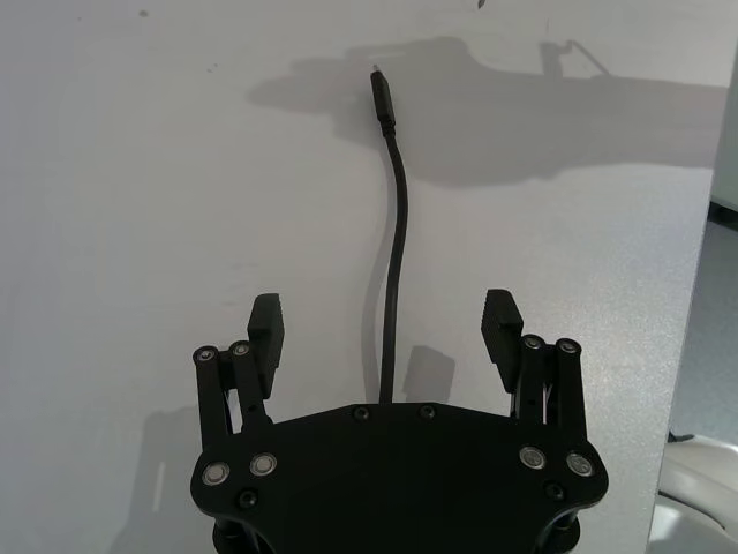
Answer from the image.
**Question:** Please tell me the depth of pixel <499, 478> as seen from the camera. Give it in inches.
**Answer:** Roughly 3.9 in from the viewpoint.

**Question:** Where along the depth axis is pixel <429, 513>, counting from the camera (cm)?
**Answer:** 9.4 cm from the camera.

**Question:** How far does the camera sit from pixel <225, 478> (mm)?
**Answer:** 102 mm.

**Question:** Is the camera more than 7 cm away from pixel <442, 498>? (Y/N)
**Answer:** Y

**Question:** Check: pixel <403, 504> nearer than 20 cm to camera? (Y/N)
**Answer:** Y

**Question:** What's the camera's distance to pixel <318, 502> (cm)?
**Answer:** That's 9.6 cm.

